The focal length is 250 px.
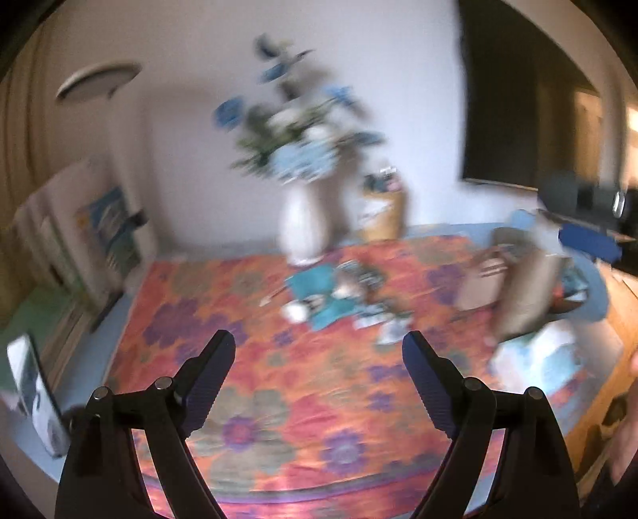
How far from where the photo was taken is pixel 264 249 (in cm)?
51.7

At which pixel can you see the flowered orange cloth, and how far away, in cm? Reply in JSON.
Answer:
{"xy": [319, 419], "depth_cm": 22.5}

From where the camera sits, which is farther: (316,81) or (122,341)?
(316,81)

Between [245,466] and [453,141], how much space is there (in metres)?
0.71

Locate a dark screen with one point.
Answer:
[518, 100]

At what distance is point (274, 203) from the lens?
51.9 centimetres

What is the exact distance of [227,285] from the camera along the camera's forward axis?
1.384ft

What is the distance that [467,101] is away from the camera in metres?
0.34

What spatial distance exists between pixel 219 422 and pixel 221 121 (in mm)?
452

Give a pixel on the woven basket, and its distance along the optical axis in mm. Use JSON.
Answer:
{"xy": [522, 287], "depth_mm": 218}

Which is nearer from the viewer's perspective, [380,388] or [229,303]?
[380,388]

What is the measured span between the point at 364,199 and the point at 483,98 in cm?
36.1

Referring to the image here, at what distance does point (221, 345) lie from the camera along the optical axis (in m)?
0.09

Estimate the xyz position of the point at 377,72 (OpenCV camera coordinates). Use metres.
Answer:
(0.127, -0.400, 0.376)

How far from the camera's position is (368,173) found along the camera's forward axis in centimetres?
50.6

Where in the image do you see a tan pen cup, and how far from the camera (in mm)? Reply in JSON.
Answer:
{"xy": [382, 215], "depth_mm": 474}

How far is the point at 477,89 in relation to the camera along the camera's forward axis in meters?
0.32

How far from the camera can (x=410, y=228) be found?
57.8cm

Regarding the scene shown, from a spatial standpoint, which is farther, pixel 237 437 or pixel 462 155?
pixel 462 155

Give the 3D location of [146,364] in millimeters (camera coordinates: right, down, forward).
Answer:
(-243, 141, 271)

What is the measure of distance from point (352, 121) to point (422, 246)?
12.02 inches
